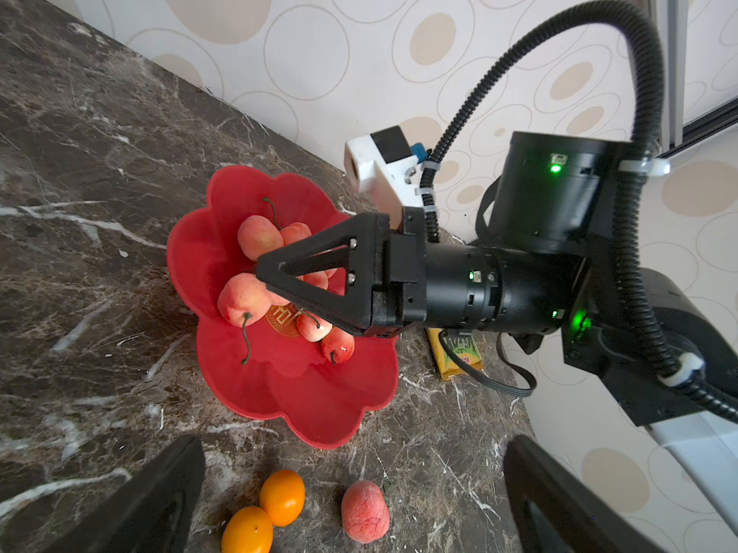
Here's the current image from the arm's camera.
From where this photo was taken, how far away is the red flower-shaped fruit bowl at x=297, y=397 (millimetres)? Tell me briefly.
Maybe 274mm.

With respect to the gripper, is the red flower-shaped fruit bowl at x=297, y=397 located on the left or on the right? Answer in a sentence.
I'm going with left.

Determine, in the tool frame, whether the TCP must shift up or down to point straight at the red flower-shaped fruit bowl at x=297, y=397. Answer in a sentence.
Move down.

